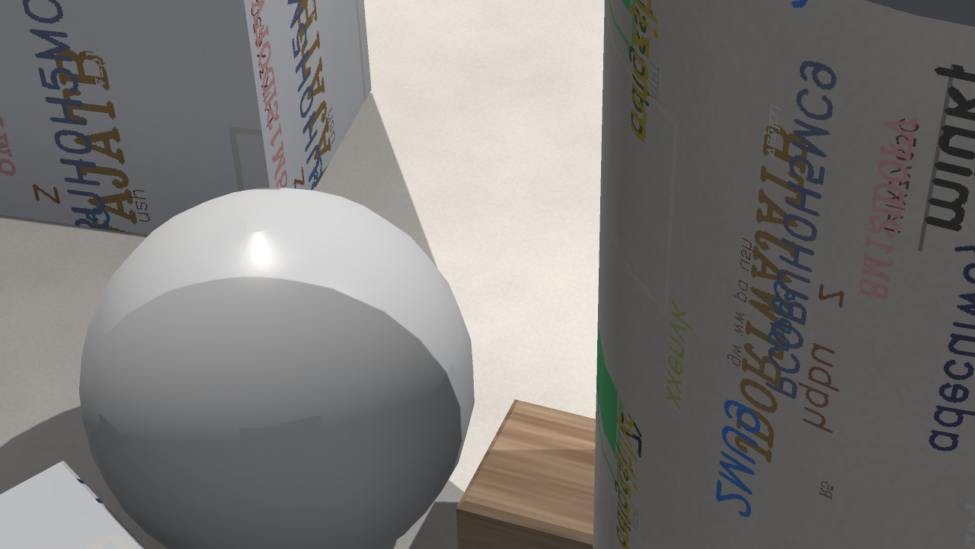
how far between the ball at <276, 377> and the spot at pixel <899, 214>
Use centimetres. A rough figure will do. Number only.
13
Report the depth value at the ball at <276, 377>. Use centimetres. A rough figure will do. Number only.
24
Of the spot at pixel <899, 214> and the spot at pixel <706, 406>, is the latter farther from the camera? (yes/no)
yes
